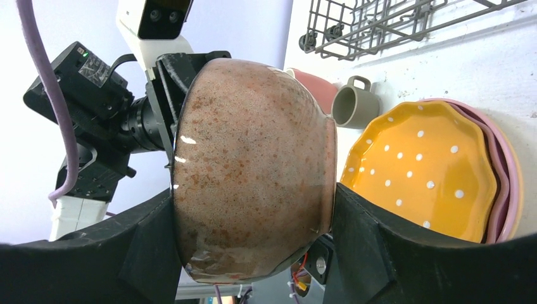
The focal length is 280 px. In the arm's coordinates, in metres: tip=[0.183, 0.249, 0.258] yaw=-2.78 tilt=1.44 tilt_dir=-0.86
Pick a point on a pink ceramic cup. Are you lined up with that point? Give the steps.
Pink ceramic cup: pixel (323, 90)
Where the gripper would land if it went straight down: (489, 202)
Error right in the image ≈ -0.251 m
Error up in the image ≈ 0.247 m
Image right, in the arm's axes = (cos(yaw), sin(yaw)) = (cos(-2.78), sin(-2.78)) = (-0.935, -0.354)
Image up, in the arm's axes = (-sin(yaw), cos(yaw)) = (0.354, -0.935)
Move = error right × image right + error up × image up = -0.251 × (-0.935, -0.354) + 0.247 × (0.354, -0.935) = (0.322, -0.142) m
Target = tip + move = (0.183, 0.249) + (0.322, -0.142) = (0.505, 0.107) m
Distance to move = √(0.322² + (-0.142)²) = 0.352 m
Lined up (within 0.02 m)? 0.352 ≥ 0.02, so no
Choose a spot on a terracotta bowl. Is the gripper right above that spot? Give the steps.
Terracotta bowl: pixel (254, 168)
Where the gripper would land if it went straight down: (489, 202)
Error right in the image ≈ 0.038 m (measured parallel to the ground, though from here the point appears left of the landing spot)
Error up in the image ≈ -0.002 m
Image right, in the arm's axes = (cos(yaw), sin(yaw)) = (cos(-2.78), sin(-2.78)) = (-0.935, -0.354)
Image up, in the arm's axes = (-sin(yaw), cos(yaw)) = (0.354, -0.935)
Move = error right × image right + error up × image up = 0.038 × (-0.935, -0.354) + (-0.002) × (0.354, -0.935) = (-0.036, -0.012) m
Target = tip + move = (0.183, 0.249) + (-0.036, -0.012) = (0.147, 0.237) m
Distance to move = √((-0.036)² + (-0.012)²) = 0.038 m
Lined up (within 0.02 m)? 0.038 ≥ 0.02, so no
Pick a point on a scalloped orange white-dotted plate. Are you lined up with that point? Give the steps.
Scalloped orange white-dotted plate: pixel (418, 169)
Where the gripper would land if it went straight down: (489, 202)
Error right in the image ≈ -0.068 m
Error up in the image ≈ 0.045 m
Image right, in the arm's axes = (cos(yaw), sin(yaw)) = (cos(-2.78), sin(-2.78)) = (-0.935, -0.354)
Image up, in the arm's axes = (-sin(yaw), cos(yaw)) = (0.354, -0.935)
Move = error right × image right + error up × image up = -0.068 × (-0.935, -0.354) + 0.045 × (0.354, -0.935) = (0.080, -0.018) m
Target = tip + move = (0.183, 0.249) + (0.080, -0.018) = (0.263, 0.231) m
Distance to move = √(0.080² + (-0.018)²) = 0.082 m
Lined up (within 0.02 m)? 0.082 ≥ 0.02, so no
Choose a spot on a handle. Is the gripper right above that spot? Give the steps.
Handle: pixel (354, 77)
Where the gripper would land if it went straight down: (489, 202)
Error right in the image ≈ -0.156 m
Error up in the image ≈ 0.216 m
Image right, in the arm's axes = (cos(yaw), sin(yaw)) = (cos(-2.78), sin(-2.78)) = (-0.935, -0.354)
Image up, in the arm's axes = (-sin(yaw), cos(yaw)) = (0.354, -0.935)
Move = error right × image right + error up × image up = -0.156 × (-0.935, -0.354) + 0.216 × (0.354, -0.935) = (0.222, -0.147) m
Target = tip + move = (0.183, 0.249) + (0.222, -0.147) = (0.405, 0.102) m
Distance to move = √(0.222² + (-0.147)²) = 0.266 m
Lined up (within 0.02 m)? 0.266 ≥ 0.02, so no
